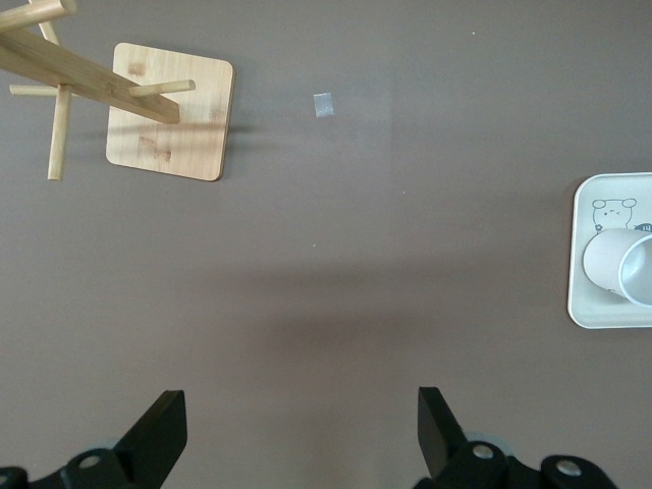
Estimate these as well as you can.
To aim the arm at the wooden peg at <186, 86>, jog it 5.1 inches left and 7.9 inches up.
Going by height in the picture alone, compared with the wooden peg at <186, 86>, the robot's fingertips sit lower.
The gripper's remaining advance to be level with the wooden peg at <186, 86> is 9.3 inches.
